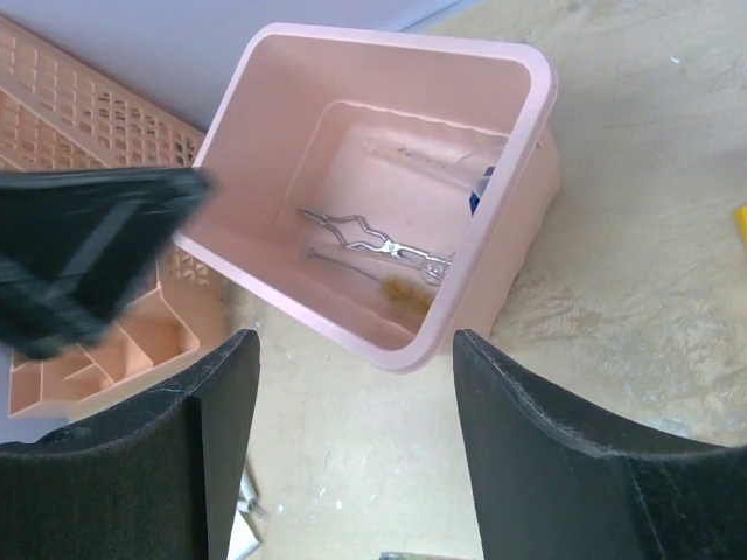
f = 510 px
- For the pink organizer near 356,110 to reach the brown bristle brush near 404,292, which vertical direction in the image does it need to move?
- Down
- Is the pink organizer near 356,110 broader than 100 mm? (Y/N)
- Y
